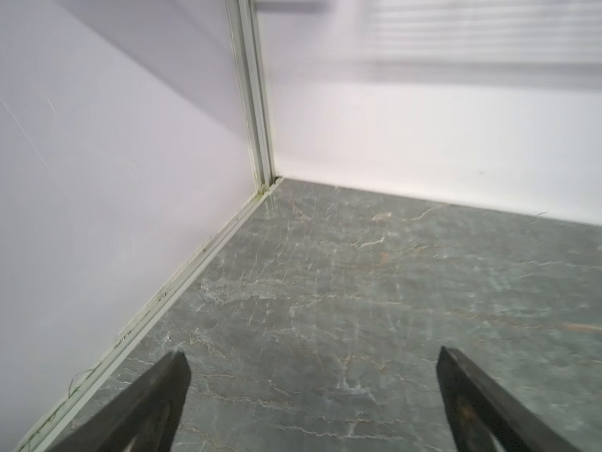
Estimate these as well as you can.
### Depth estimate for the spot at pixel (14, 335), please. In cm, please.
21.3 centimetres

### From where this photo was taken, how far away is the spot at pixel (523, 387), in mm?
211 millimetres

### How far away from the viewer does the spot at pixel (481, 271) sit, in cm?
30.7 centimetres

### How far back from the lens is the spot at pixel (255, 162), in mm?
523 millimetres

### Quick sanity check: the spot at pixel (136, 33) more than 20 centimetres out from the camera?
yes

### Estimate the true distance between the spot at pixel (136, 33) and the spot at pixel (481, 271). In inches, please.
18.6 inches

